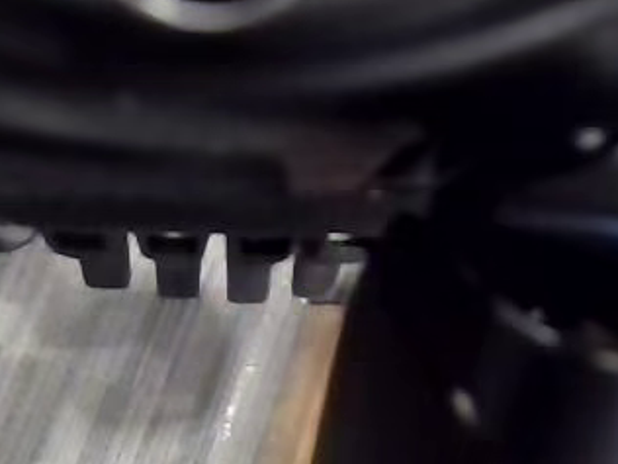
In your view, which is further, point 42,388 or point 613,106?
point 42,388

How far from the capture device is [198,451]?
2.159 feet

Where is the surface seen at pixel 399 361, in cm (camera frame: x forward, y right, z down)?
(5.7, 0.9, 1.2)

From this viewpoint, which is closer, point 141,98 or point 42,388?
point 141,98

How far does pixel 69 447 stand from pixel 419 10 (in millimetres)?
638

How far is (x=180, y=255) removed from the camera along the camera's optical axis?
10.7cm

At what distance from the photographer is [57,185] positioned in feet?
0.222

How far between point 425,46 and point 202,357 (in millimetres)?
649

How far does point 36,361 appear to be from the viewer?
0.568m

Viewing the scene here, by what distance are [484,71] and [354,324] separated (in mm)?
27

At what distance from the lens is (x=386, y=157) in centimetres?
6.3

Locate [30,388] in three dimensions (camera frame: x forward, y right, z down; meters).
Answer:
(0.562, -0.289, 0.161)

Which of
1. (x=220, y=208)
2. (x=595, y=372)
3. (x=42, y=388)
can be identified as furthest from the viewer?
(x=42, y=388)

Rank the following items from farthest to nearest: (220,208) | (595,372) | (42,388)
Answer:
(42,388) > (220,208) > (595,372)

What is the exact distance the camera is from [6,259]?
22.20 inches

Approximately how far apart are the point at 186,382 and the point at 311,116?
25.25 inches

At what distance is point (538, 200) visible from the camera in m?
0.060

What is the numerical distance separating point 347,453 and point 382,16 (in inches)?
1.65

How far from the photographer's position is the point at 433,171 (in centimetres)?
6.4

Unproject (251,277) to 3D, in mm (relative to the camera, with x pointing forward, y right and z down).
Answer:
(117, -12, 9)

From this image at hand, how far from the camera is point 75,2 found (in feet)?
0.161

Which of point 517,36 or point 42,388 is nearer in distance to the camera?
point 517,36
